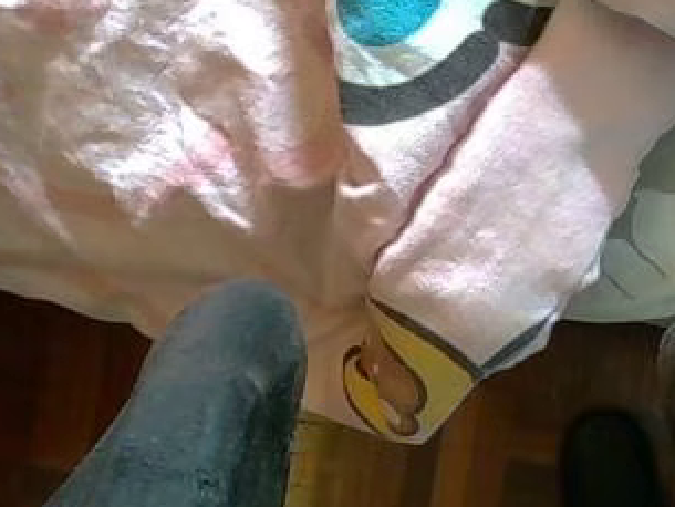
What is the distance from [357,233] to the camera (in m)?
0.23

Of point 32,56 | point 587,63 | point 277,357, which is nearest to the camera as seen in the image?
point 277,357

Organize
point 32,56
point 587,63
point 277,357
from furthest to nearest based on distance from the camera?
point 32,56
point 587,63
point 277,357

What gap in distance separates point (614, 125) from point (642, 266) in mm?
68

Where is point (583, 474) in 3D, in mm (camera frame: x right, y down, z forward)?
(180, 163, 636)

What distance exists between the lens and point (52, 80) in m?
0.27

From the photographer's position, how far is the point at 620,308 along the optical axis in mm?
296

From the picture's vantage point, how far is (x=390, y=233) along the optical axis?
227mm

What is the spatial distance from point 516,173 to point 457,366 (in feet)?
0.18

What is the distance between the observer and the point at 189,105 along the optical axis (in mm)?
265

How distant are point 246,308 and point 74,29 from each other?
199 mm

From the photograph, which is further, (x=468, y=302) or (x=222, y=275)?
(x=222, y=275)

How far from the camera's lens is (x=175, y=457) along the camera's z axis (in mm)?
65

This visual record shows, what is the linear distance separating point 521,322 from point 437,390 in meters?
0.03

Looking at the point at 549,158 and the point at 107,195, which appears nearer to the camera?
the point at 549,158

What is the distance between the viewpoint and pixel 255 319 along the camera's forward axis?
9.0 centimetres

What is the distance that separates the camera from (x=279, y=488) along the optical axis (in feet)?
0.27

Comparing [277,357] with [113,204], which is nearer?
[277,357]

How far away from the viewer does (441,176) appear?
0.723 feet

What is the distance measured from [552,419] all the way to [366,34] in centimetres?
49.5

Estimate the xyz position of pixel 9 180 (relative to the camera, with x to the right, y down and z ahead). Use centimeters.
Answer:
(-10.5, -2.3, 29.8)

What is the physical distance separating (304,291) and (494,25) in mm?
106

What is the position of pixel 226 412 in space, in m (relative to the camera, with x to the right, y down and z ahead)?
(-0.008, 0.012, 0.070)
